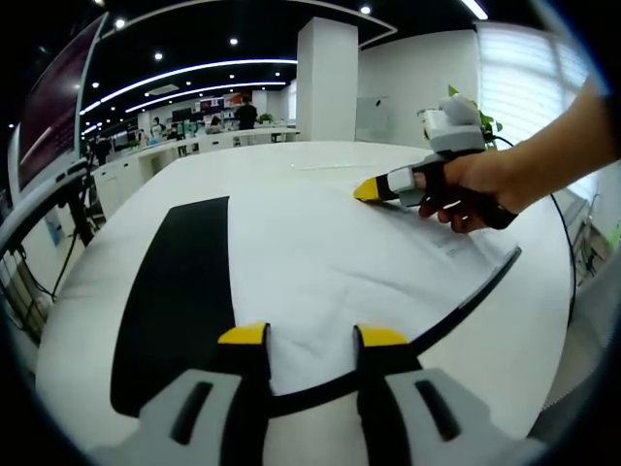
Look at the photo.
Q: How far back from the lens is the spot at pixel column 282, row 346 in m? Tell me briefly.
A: That's 0.108 m.
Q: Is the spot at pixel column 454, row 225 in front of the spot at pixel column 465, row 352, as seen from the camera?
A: no
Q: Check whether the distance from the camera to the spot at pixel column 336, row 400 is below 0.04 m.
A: no
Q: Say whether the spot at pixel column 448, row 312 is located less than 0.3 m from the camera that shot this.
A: yes
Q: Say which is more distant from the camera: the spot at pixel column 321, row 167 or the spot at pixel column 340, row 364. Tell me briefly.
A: The spot at pixel column 321, row 167, by depth.
